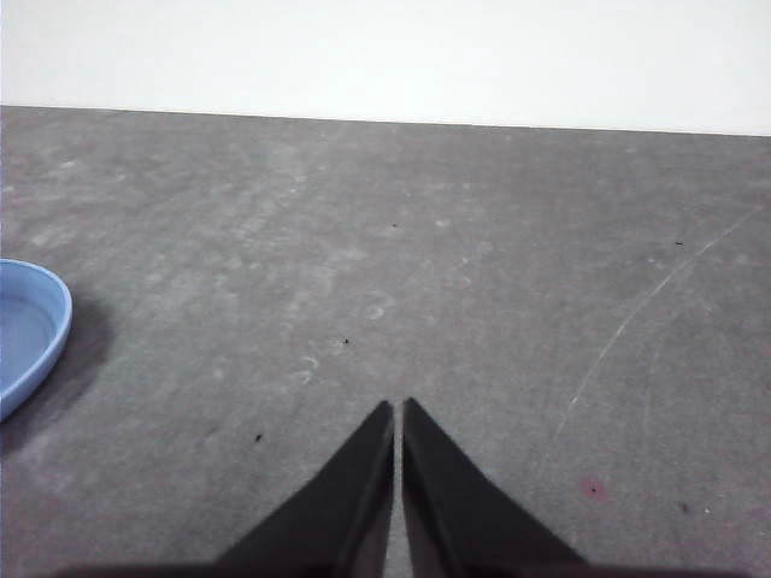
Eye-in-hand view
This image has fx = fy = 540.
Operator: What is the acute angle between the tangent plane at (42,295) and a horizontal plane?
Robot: ~59°
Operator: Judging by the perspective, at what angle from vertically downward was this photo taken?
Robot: ~57°
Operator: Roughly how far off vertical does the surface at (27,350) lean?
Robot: ~83°
